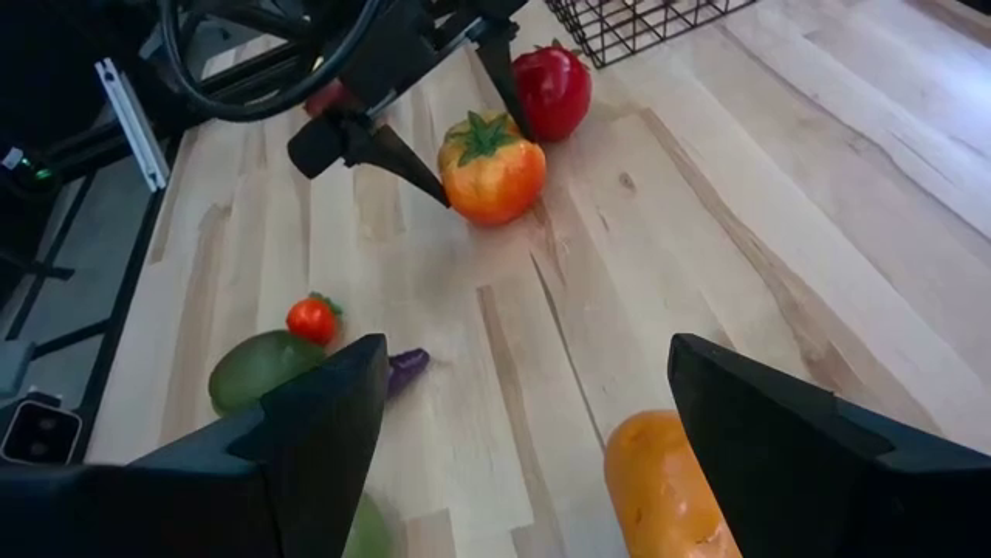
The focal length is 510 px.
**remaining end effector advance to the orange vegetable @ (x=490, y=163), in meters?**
About 0.246 m along the axis.

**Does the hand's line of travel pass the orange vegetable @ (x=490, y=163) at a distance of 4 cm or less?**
Yes.

